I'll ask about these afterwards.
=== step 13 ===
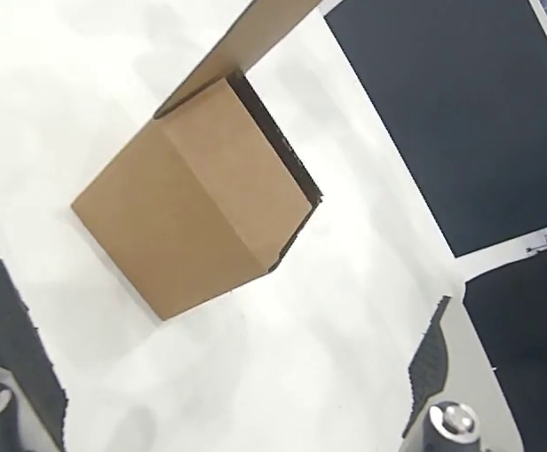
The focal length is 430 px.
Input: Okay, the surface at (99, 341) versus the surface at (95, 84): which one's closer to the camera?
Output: The surface at (99, 341).
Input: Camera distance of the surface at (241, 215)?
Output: ~18.2 cm.
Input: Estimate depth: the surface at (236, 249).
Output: ~18.3 cm.
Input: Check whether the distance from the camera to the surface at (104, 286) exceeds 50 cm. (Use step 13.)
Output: No.
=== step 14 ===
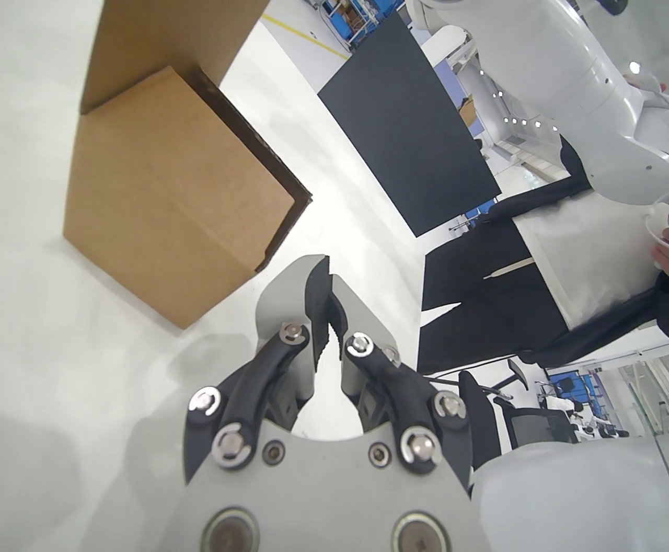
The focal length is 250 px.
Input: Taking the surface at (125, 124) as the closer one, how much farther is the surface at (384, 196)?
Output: ~45.2 cm.
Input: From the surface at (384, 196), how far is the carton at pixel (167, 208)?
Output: ~50.1 cm.
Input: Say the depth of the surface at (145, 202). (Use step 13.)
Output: ~19.1 cm.
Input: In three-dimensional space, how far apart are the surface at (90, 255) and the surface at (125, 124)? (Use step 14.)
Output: ~8.0 cm.
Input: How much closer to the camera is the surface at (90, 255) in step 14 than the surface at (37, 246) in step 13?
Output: 6.8 cm.
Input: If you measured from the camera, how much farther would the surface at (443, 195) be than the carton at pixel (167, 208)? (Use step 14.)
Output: ~90.8 cm.
